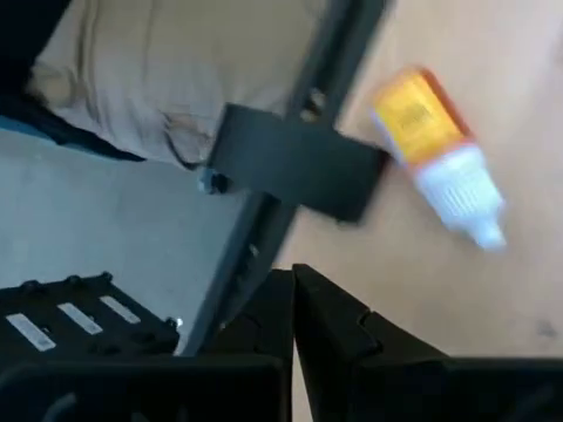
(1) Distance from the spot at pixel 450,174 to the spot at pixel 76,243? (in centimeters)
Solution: Roughly 123.3 cm in a straight line.
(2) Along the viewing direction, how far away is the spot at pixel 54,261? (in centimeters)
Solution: It's roughly 116.0 cm from the lens.
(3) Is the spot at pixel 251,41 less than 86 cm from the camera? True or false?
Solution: true
